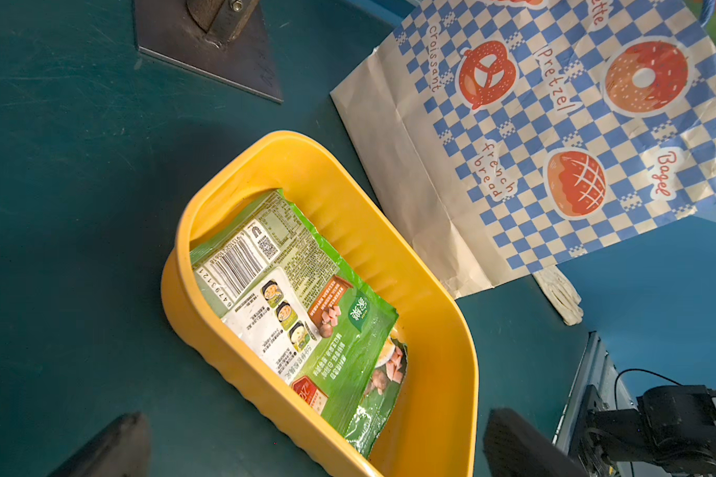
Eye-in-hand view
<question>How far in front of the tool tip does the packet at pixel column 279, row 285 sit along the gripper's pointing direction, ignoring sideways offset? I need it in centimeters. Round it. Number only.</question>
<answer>13</answer>
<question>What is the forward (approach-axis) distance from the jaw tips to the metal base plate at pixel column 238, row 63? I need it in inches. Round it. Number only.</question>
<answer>11</answer>
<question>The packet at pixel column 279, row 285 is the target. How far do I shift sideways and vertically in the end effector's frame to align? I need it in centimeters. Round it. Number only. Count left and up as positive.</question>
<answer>[+3, -6]</answer>
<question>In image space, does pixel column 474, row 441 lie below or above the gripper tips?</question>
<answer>below</answer>
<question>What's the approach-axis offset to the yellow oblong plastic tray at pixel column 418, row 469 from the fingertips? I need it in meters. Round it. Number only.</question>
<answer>0.08</answer>
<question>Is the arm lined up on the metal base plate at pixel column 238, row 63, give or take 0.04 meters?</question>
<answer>no</answer>
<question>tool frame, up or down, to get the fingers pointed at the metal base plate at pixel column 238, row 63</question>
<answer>up</answer>
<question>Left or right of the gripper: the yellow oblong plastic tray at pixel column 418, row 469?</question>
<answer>right</answer>
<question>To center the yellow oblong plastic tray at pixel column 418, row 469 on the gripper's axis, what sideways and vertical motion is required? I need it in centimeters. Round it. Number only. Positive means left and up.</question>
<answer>[-7, -17]</answer>
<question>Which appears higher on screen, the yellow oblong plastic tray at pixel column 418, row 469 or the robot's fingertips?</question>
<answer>the robot's fingertips</answer>
